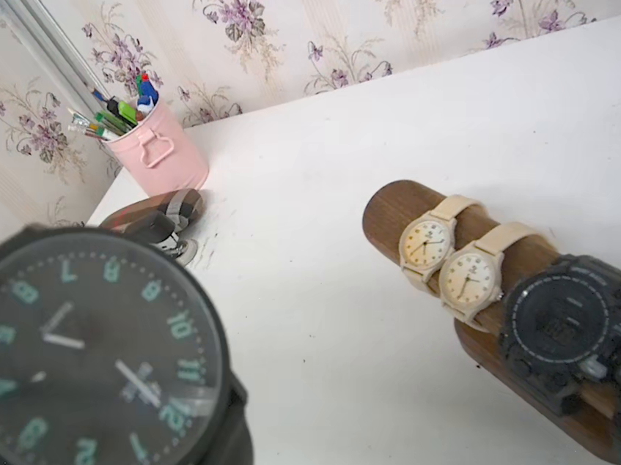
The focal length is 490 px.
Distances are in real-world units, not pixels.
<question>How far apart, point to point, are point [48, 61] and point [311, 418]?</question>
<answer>27 in</answer>
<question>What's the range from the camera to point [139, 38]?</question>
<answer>28 in</answer>
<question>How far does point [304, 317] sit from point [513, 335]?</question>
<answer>8 in</answer>
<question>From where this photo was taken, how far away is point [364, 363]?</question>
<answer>15 in</answer>
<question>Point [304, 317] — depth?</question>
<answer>17 in</answer>
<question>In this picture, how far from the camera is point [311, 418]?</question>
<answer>14 in</answer>
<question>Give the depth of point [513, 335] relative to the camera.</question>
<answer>10 in</answer>
